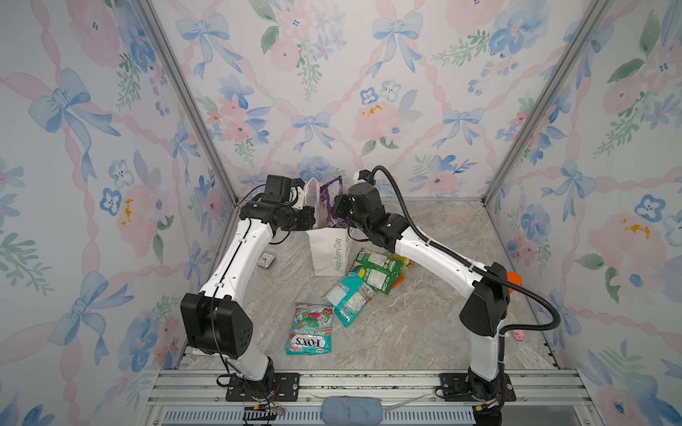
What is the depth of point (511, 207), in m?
1.106
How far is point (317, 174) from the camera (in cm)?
116.5
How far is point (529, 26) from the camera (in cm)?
75.8
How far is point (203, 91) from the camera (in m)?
0.888
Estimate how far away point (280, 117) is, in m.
0.966
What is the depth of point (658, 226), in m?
0.574
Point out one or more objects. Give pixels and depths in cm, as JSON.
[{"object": "teal candy bag", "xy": [351, 296], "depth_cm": 89.5}, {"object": "orange green snack bag", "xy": [402, 279], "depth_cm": 95.3}, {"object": "green Fox's candy bag", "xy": [380, 270], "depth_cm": 94.6}, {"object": "small white alarm clock", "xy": [267, 260], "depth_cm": 99.8}, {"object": "green red Fox's bag", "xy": [312, 333], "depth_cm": 83.1}]
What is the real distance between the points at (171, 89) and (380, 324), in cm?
101.2
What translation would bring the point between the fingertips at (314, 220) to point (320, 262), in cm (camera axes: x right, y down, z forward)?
1.2, 14.2, 7.2
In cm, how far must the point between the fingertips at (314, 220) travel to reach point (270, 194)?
22.6
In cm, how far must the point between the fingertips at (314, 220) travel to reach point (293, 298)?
30.0
